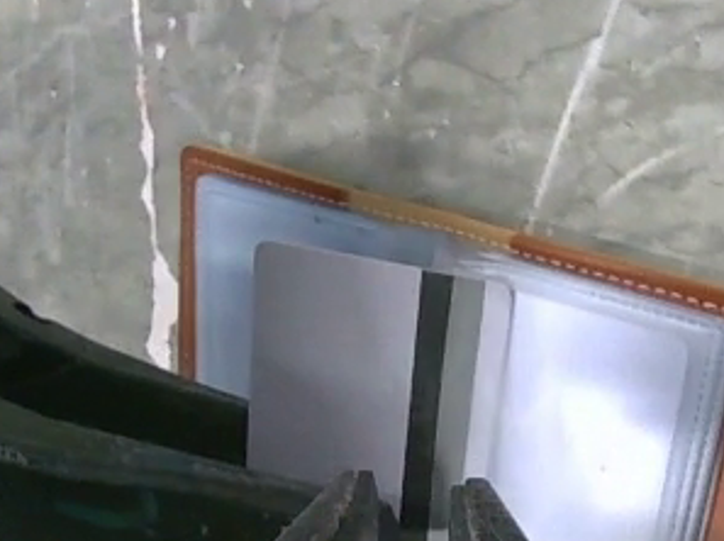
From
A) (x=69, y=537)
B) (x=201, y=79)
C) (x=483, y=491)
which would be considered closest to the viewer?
(x=483, y=491)

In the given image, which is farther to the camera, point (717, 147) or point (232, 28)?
point (232, 28)

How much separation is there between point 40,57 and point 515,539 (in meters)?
0.23

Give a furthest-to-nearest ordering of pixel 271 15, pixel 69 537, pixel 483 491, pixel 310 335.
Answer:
pixel 271 15 → pixel 310 335 → pixel 69 537 → pixel 483 491

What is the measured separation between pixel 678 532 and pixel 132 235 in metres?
0.17

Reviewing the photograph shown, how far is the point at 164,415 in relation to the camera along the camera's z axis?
21.5 centimetres

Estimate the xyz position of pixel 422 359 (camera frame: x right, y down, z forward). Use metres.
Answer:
(0.012, 0.018, 0.188)

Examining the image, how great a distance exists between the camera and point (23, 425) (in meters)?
0.15

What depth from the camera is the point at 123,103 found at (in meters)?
0.27

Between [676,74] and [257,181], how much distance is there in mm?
108

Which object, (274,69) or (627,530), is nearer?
(627,530)

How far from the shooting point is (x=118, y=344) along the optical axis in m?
0.29

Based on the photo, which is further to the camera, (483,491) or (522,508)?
(522,508)

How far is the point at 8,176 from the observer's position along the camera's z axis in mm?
319

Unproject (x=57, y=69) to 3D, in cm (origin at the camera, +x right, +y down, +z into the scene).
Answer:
(-8.6, -5.7, 29.0)

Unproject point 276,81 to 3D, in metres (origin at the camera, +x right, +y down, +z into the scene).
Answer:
(-0.019, -0.042, 0.227)

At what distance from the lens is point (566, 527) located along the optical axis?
0.18 m

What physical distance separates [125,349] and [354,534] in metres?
0.18

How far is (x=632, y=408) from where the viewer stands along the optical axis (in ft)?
0.56

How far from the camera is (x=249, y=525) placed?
162 mm

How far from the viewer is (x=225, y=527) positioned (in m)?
0.16

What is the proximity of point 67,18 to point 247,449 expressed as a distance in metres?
0.14

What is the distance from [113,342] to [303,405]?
111 mm
